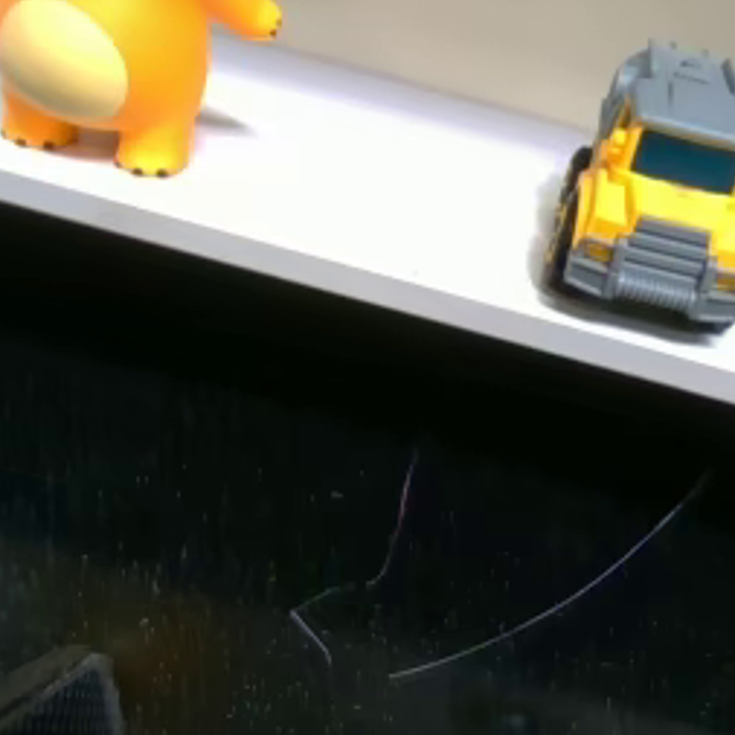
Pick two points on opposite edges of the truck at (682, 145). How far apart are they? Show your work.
Physical size ≈ 8.1 cm
Opposite edges: (641, 302), (707, 53)
Size in pixels = √((707 − 641)² + (302 − 53)²) = 258 px
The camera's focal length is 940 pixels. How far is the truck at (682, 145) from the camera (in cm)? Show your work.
Depth = focal length × physical size ÷ size in pixels = 940 × 8.1 ÷ 258 = 29.5 cm
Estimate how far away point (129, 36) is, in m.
0.289
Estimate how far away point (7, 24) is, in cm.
28.7
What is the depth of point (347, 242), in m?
0.311
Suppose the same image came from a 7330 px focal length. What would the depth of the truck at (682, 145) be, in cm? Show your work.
Depth = focal length × physical size ÷ size in pixels = 7330 × 8.1 ÷ 258 = 230.1 cm
